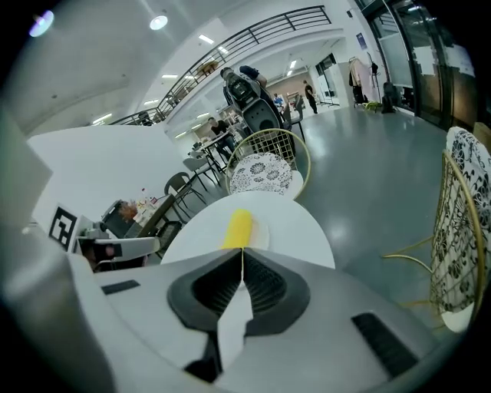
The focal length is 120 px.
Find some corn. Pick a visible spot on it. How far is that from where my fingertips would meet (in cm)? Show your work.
Where the fingertips would meet: pixel (237, 248), depth ≈ 10.7 cm
Corn: pixel (239, 226), depth ≈ 23.9 cm
Forward = object depth - fingertip depth = 23.9 - 10.7 = 13.2 cm
Right of the fingertips ≈ -0.4 cm
Down from the fingertips ≈ 1.7 cm
Total distance = √(forward² + right² + down²) = √(13.2² + (-0.4)² + 1.7²) = 13.3 cm
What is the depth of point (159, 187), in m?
2.526
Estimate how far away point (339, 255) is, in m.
0.578
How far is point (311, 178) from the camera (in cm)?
123.6
